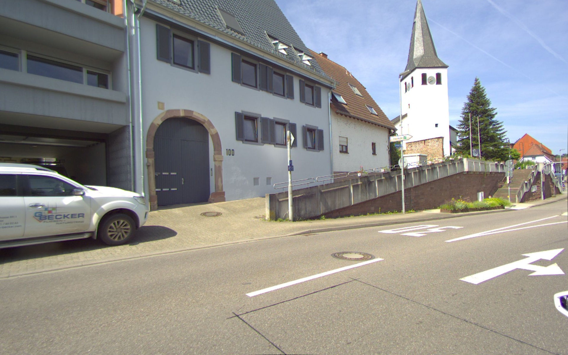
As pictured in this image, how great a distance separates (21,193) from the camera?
5.75 metres

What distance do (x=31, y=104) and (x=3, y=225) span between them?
5034mm

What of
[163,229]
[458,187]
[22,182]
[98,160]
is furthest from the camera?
[458,187]

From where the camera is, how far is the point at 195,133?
13483 millimetres

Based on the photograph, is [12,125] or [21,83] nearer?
[21,83]

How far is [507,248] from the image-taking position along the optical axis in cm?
674

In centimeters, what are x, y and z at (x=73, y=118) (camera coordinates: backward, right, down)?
(-957, -699, -194)

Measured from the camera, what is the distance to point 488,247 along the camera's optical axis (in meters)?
6.83

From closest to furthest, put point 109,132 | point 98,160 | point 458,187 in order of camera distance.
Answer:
point 109,132 → point 98,160 → point 458,187

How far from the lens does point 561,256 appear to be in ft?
20.3

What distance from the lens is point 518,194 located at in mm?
34665

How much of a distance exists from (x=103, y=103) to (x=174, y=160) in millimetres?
3399

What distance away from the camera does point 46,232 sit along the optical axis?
6047 millimetres

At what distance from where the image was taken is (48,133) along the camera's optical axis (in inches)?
424

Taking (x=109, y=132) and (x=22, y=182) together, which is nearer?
(x=22, y=182)

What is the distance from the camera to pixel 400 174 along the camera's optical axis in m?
17.7

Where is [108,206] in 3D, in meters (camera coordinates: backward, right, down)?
(-6.79, -4.14, 0.61)

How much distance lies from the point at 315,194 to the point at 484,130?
47999 mm

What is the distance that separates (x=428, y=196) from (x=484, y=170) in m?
18.9

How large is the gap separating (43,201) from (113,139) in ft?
22.0

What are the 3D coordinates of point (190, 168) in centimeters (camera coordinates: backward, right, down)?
(-1324, -435, -49)

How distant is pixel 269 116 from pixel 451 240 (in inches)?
443

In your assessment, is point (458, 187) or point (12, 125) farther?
point (458, 187)
